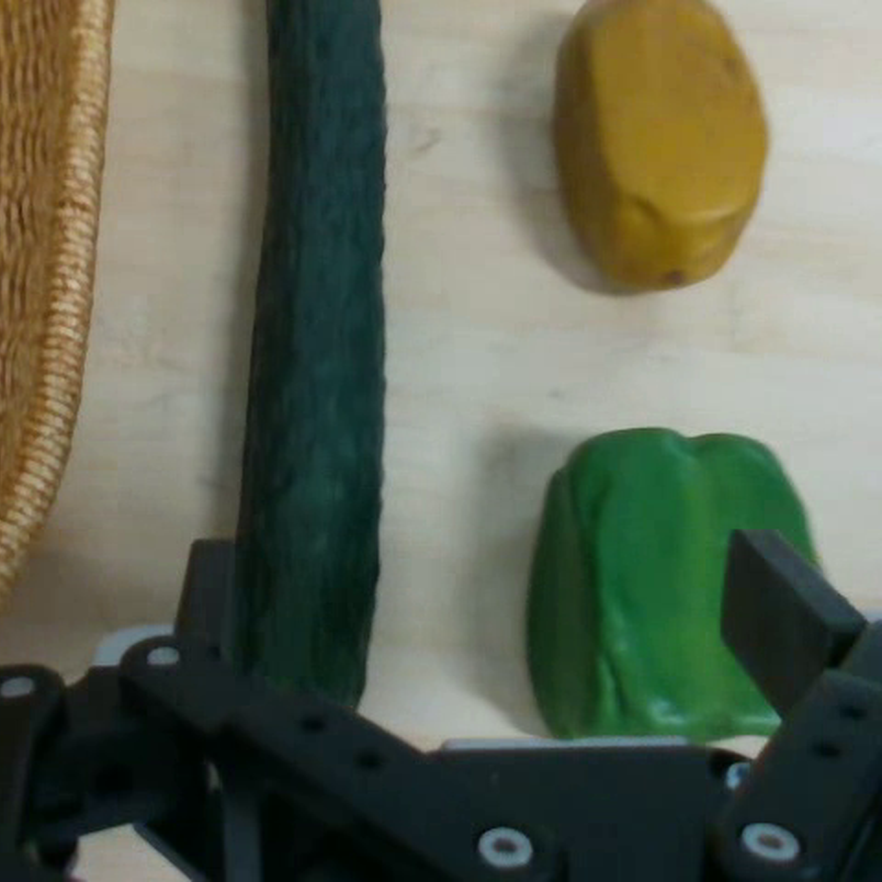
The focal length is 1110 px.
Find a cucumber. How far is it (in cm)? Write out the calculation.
Position in the image: (313, 423)
Endpoints: (253, 349), (385, 355)
Span in the image = √((385 - 253)² + (355 - 349)²) = 132 px
Real span ≈ 3.4 cm
Depth = focal length · real span / span in the image = 1110 · 3.4 / 132 = 28.6 cm
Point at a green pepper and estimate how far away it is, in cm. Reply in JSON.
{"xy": [662, 579], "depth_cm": 24.9}
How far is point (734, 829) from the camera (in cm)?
9.5
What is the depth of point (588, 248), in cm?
32.1
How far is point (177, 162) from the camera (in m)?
0.324
